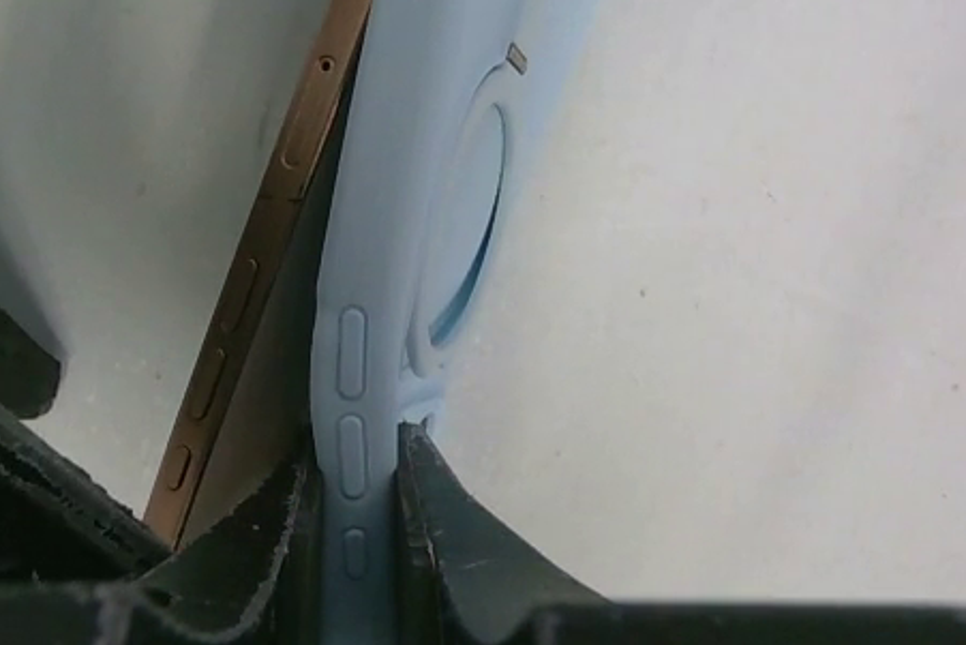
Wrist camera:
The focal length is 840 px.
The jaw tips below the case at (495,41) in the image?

Yes.

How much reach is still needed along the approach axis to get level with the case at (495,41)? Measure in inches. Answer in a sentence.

I'd say 1.0 inches.

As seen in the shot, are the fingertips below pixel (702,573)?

No.

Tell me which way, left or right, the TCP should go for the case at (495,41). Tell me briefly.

Right, I think.

